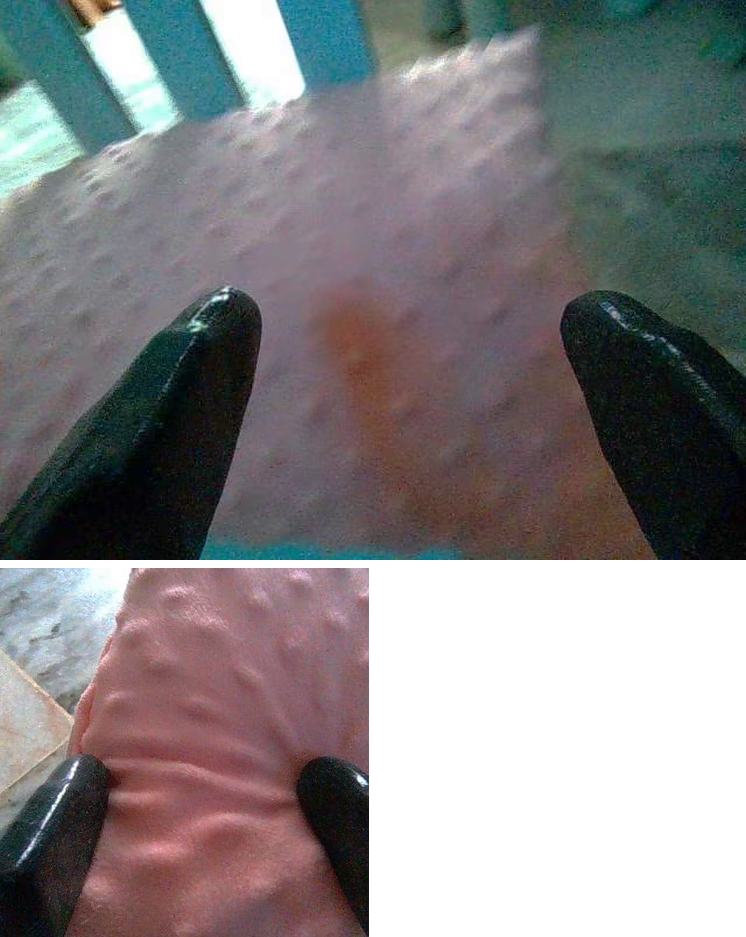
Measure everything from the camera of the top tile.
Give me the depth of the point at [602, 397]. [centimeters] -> The distance from the camera to the point at [602, 397] is 8.9 cm.
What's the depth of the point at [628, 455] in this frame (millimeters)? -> The estimated depth of the point at [628, 455] from the camera is 80 mm.
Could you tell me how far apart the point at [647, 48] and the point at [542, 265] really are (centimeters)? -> The real-world distance between the point at [647, 48] and the point at [542, 265] is approximately 93.0 cm.
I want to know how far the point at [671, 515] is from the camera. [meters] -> Looking through the camera, the point at [671, 515] is about 0.069 m away.
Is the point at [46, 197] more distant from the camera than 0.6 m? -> no
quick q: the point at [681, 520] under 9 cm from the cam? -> yes
